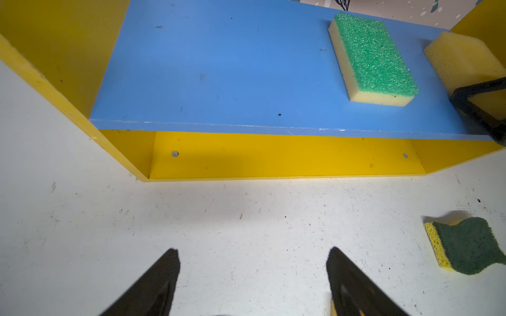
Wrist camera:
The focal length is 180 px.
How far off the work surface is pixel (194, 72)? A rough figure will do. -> 141mm
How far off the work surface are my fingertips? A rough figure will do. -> 163mm
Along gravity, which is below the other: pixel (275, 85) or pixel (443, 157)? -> pixel (443, 157)
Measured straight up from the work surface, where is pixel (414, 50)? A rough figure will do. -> 142mm
